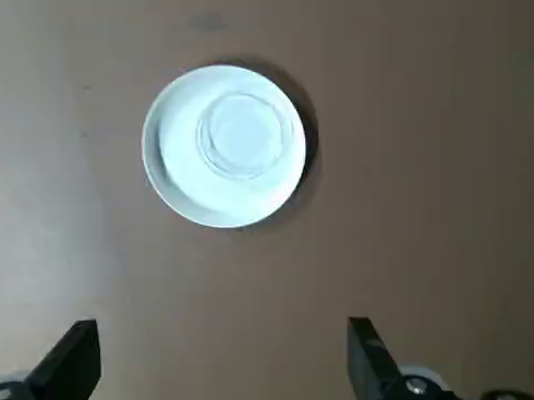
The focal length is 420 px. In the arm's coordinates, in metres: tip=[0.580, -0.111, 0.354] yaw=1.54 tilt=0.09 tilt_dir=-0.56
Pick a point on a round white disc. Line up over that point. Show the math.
Round white disc: pixel (223, 145)
Going straight down, the gripper lands at: (256, 163)
Gap right in the picture ≈ -0.038 m
Gap up in the picture ≈ 0.022 m
Picture right, in the arm's axes = (cos(yaw), sin(yaw)) = (cos(1.54), sin(1.54)) = (0.031, 1.000)
Picture up, in the arm's axes = (-sin(yaw), cos(yaw)) = (-1.000, 0.031)
Move = gap right · picture right + gap up · picture up = -0.038 · (0.031, 1.000) + 0.022 · (-1.000, 0.031) = (-0.023, -0.037) m
Target = tip + move = (0.580, -0.111) + (-0.023, -0.037) = (0.557, -0.148) m
Length of the move = √((-0.023)² + (-0.037)²) = 0.044 m
Lined up before moving (within 0.02 m)? 0.044 ≥ 0.02, so no
